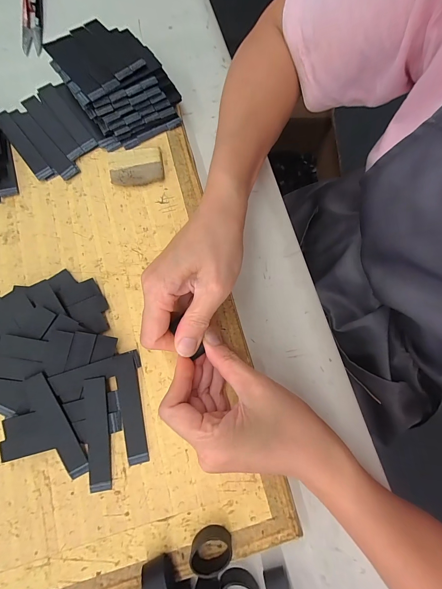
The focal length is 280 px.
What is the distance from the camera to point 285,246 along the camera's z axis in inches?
11.88

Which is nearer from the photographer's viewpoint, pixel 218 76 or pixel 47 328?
pixel 47 328

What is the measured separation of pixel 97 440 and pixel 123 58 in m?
0.378

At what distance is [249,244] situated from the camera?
0.981 ft

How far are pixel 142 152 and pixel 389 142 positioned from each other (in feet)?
0.774

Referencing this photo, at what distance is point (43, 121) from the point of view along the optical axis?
30.9 centimetres

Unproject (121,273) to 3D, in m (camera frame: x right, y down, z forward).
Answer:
(-0.097, -0.021, 0.279)

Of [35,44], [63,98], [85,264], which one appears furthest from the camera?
[35,44]

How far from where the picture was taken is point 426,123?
0.189 meters

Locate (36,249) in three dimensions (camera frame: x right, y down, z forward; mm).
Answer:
(-182, -45, 282)

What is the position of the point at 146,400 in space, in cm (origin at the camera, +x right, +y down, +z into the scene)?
(-6.6, 9.5, 25.4)

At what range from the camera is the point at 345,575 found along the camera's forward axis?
0.236 m

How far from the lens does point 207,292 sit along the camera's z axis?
20.3 cm

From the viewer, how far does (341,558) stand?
9.44 inches

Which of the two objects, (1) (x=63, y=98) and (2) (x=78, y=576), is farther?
(1) (x=63, y=98)

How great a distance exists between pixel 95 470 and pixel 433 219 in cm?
33.0

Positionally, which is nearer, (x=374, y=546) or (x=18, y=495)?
(x=374, y=546)

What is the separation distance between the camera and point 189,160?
303 mm

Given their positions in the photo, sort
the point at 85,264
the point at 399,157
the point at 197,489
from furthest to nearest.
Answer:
the point at 85,264, the point at 197,489, the point at 399,157

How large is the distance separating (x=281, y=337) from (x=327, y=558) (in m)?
0.188

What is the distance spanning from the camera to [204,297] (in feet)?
0.674

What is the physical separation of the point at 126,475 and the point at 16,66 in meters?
0.479

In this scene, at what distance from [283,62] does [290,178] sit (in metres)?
0.902
